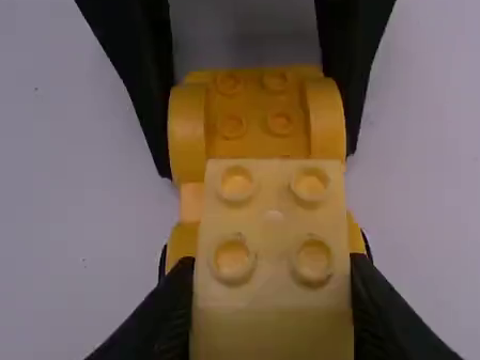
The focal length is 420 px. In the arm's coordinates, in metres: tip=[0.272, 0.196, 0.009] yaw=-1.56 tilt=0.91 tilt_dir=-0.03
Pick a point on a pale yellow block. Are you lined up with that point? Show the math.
Pale yellow block: at (273, 218)
Spot straight below the gripper: (277, 279)
Offset right in the picture: about -0.001 m
Offset up in the picture: about 0.013 m
Picture right, in the arm's axes = (cos(yaw), sin(yaw)) = (cos(-1.56), sin(-1.56)) = (0.011, -1.000)
Picture up, in the arm's axes = (-sin(yaw), cos(yaw)) = (1.000, 0.011)
Move = offset right * picture right + offset up * picture up = -0.001 * (0.011, -1.000) + 0.013 * (1.000, 0.011) = (0.013, 0.001) m
Goal = tip + move = (0.272, 0.196) + (0.013, 0.001) = (0.285, 0.197) m
Distance to move = sqrt(0.013^2 + 0.001^2) = 0.013 m
Lined up (within 0.02 m)? 0.013 < 0.02, so yes
